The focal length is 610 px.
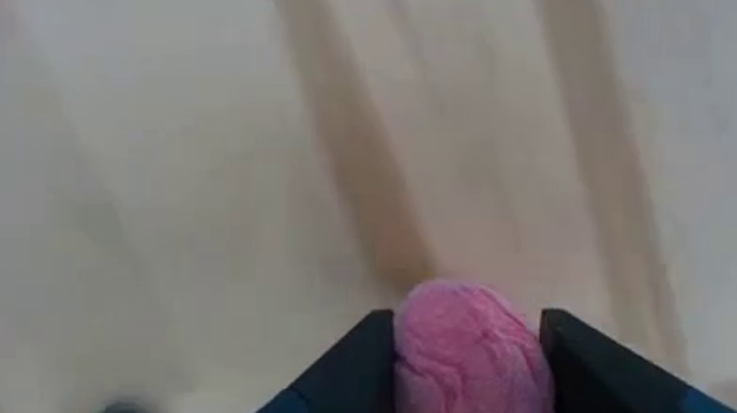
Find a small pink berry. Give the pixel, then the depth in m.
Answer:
(474,374), 0.088 m

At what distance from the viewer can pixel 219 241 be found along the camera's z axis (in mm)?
119

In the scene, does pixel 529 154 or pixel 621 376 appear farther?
pixel 529 154

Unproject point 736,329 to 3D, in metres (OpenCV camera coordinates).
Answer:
(0.072, 0.024, 0.112)

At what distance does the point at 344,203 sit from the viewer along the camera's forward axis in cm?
11.4

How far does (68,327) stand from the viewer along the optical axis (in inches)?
5.15

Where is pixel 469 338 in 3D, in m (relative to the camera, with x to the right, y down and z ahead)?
(0.015, 0.020, 0.090)

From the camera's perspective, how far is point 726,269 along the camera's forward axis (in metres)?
0.108

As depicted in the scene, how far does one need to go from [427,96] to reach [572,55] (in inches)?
0.99

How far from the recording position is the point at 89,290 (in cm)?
12.7

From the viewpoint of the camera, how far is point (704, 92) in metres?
0.099

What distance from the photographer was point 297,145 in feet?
0.365

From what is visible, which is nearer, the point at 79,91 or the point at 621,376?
the point at 621,376

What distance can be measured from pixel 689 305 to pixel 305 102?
8.1 cm

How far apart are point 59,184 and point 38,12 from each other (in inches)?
1.22

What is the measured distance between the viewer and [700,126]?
3.97 inches

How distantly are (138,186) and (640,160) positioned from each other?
9.2 cm

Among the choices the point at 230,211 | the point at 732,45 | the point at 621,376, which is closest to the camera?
the point at 621,376
